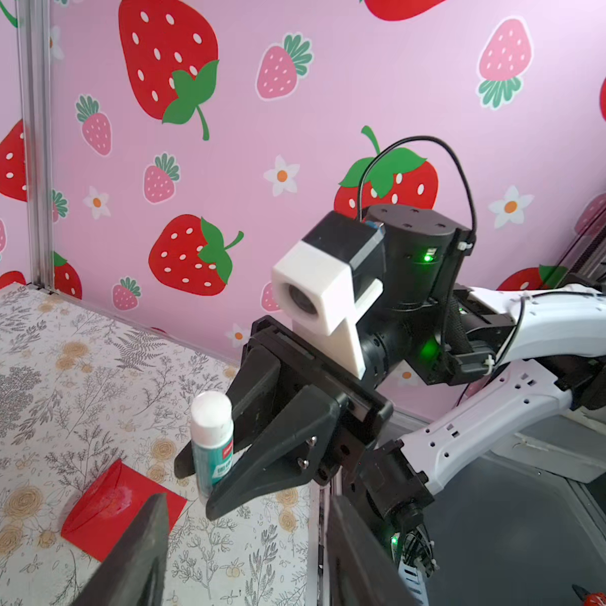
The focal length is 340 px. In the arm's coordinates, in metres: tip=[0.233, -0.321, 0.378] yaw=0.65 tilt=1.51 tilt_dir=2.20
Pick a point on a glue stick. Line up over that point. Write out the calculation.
Glue stick: pixel (212, 440)
Spot straight below the gripper: below the picture
Error right in the picture ≈ -0.011 m
Error up in the picture ≈ 0.046 m
Picture right, in the arm's axes = (cos(yaw), sin(yaw)) = (cos(0.65), sin(0.65)) = (0.796, 0.605)
Picture up, in the arm's axes = (-sin(yaw), cos(yaw)) = (-0.605, 0.796)
Move = error right × picture right + error up × picture up = -0.011 × (0.796, 0.605) + 0.046 × (-0.605, 0.796) = (-0.037, 0.030) m
Goal = tip + move = (0.233, -0.321) + (-0.037, 0.030) = (0.196, -0.291) m
Distance to move = √((-0.037)² + 0.030²) = 0.048 m
Lined up before moving (within 0.02 m)? 0.048 ≥ 0.02, so no
